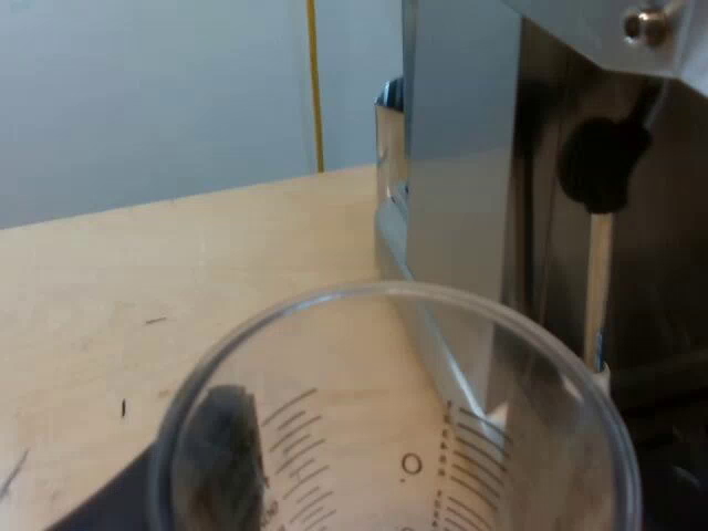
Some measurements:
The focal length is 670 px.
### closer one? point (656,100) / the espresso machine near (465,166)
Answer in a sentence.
Point (656,100) is nearer the lens.

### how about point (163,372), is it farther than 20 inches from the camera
No.

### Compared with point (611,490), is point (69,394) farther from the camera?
Yes.

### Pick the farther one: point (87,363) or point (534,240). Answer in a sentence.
That would be point (87,363).

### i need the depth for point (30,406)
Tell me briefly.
14.8 inches from the camera.

